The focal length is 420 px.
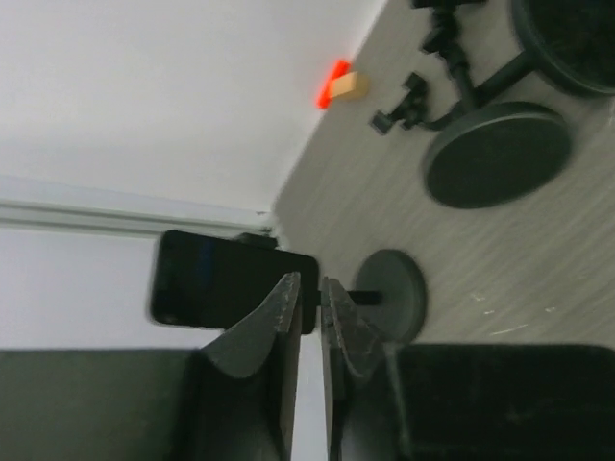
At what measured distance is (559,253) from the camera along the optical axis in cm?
32.5

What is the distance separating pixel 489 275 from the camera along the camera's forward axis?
0.376m

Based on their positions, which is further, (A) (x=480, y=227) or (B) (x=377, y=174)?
(B) (x=377, y=174)

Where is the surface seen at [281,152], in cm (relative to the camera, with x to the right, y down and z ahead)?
(-4.3, -12.9, 68.7)

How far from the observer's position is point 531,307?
34.1cm

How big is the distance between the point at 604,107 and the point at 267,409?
355mm

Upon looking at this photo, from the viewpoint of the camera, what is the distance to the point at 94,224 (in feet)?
2.021

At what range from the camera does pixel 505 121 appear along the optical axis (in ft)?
0.890

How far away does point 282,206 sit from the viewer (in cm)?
72.0

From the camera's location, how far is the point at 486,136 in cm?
28.5

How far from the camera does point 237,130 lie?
0.632m

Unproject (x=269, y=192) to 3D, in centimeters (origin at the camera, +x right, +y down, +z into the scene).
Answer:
(-6.7, -6.8, 74.6)

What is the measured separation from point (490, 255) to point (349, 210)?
8.72 inches

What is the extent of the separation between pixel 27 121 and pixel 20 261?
180mm

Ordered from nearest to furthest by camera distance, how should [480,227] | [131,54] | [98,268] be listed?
[480,227] → [131,54] → [98,268]

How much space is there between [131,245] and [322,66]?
389 millimetres

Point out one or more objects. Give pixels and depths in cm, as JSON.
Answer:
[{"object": "dark phone", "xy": [232, 283], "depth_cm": 33.4}, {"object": "upright black stand", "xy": [389, 293], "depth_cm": 45.8}]

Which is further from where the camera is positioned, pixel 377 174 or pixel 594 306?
pixel 377 174
